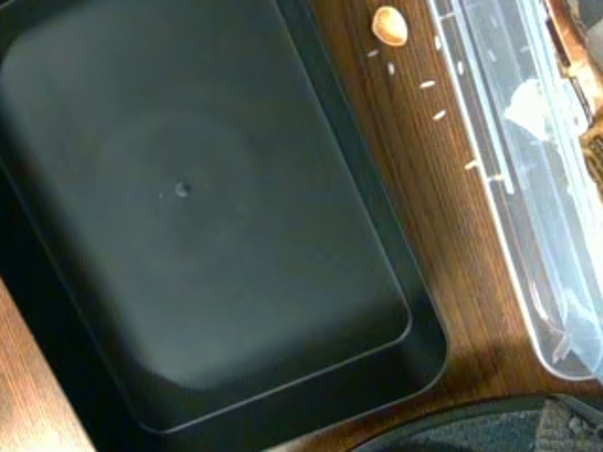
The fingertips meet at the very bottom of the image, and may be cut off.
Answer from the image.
- The black tray near column 112, row 66 is on the left or the right of the end effector?
= left
- How far ahead of your fingertips is the black tray near column 112, row 66, counting only the way the gripper faces, in millimetres?
= 245
- up or down, end-effector frame, gripper line to the black tray near column 112, row 66, how far
Answer in millimetres. Use signs: + is up.
= 3
